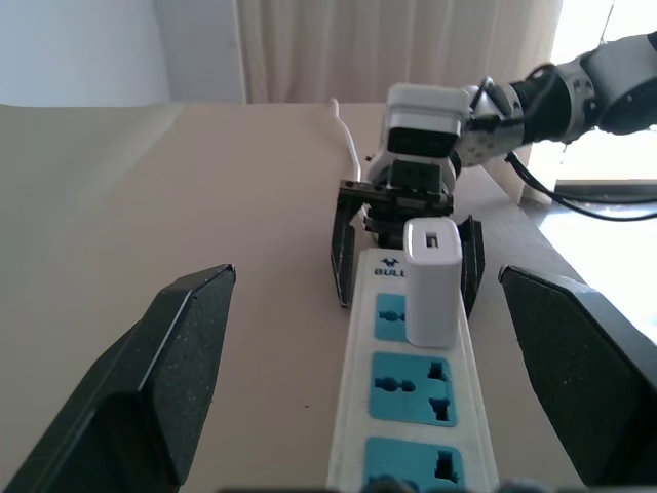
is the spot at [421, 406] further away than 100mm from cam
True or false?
true
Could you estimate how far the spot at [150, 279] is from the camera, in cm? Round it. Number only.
28
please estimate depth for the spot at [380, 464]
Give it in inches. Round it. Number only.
5
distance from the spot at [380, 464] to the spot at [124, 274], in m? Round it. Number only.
0.23
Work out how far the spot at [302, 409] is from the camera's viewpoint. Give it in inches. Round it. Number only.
8
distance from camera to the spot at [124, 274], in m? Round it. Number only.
0.29
